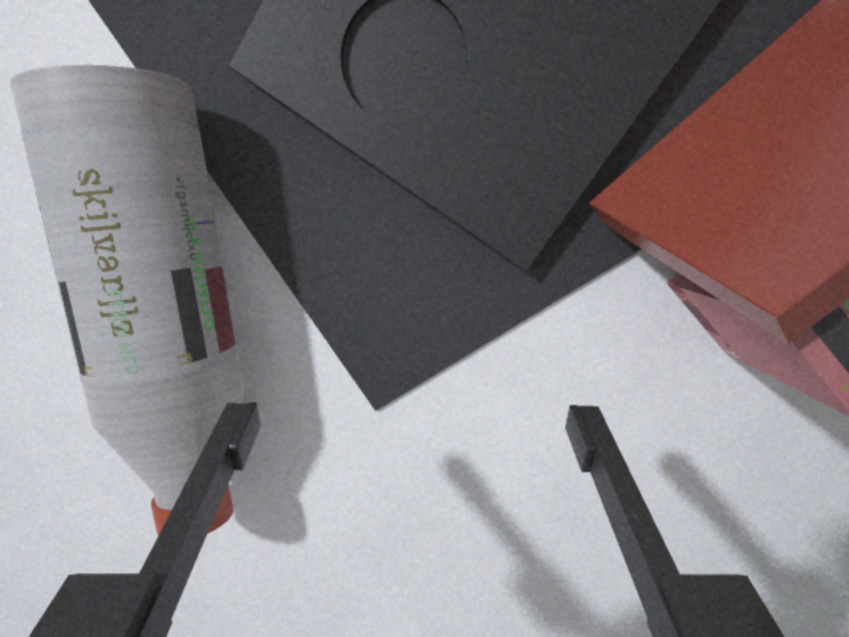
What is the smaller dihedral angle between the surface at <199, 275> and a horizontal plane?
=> Approximately 71°
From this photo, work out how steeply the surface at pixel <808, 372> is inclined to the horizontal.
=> Approximately 89°
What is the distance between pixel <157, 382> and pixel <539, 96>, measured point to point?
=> Approximately 17.2cm
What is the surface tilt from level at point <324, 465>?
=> Approximately 0°
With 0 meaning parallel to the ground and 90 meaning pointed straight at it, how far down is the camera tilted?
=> Approximately 78°
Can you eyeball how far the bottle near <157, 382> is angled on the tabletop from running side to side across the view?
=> Approximately 84°
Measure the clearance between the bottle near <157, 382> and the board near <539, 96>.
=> Approximately 1.6cm
